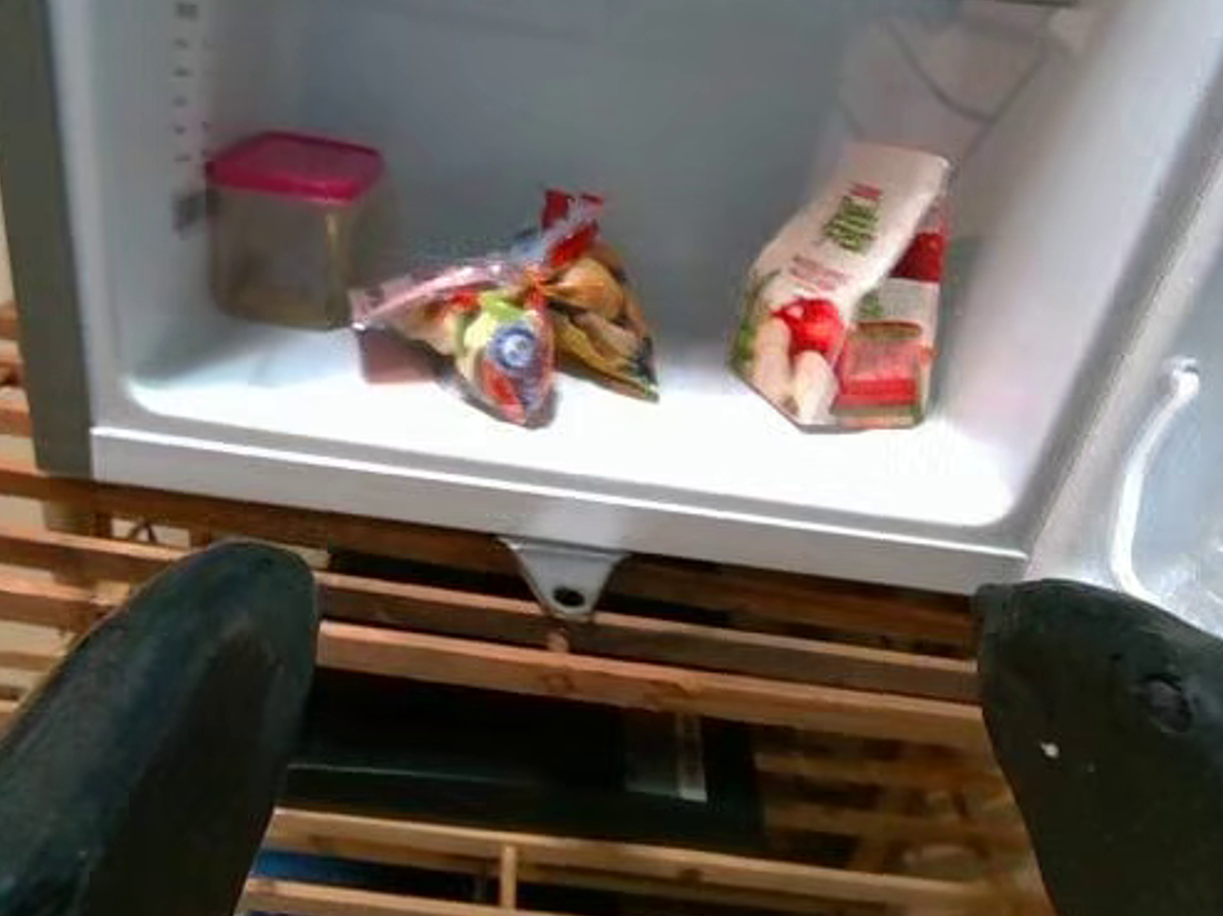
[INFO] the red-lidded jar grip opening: 2.6 in.
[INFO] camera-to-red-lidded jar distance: 17.3 in.
